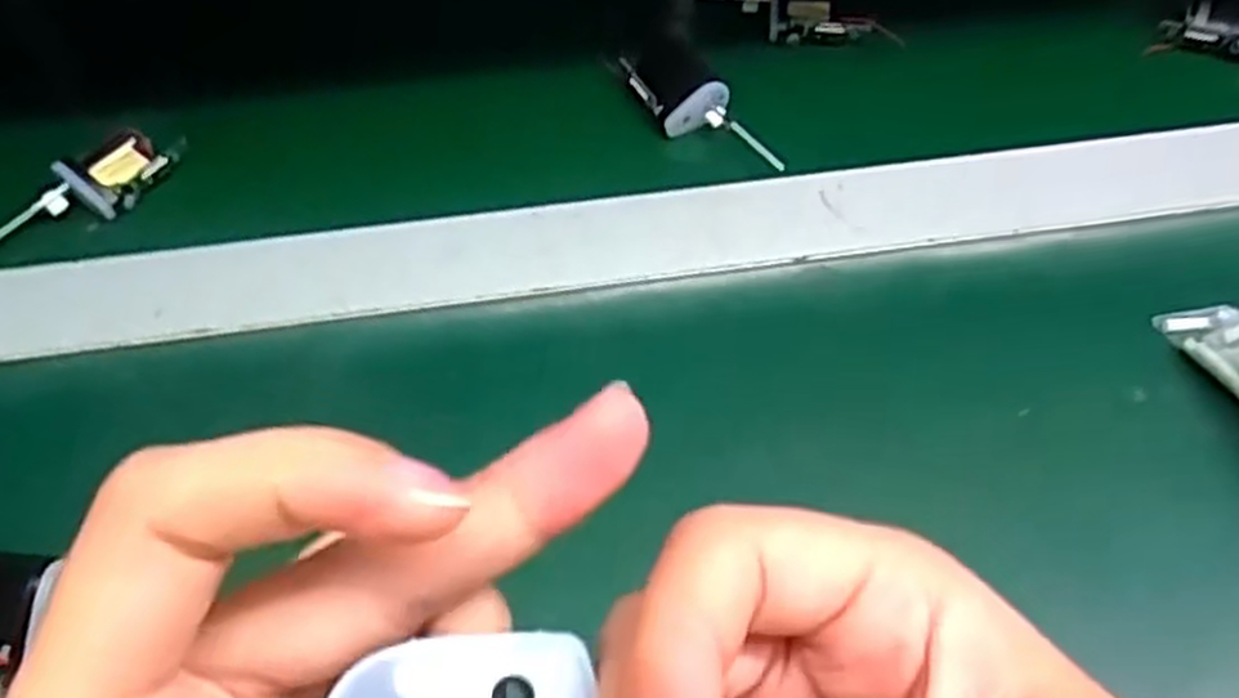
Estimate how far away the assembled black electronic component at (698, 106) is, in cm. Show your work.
Edge pixels: (618, 58), (785, 170)
True size ~ 9.7 cm
Size in the image = sqrt((785 - 618)**2 + (170 - 58)**2) = 201 px
Focal length ~ 970 px
Distance from the camera = focal length * true size / size in the image = 970 * 9.7 / 201 = 46.8 cm
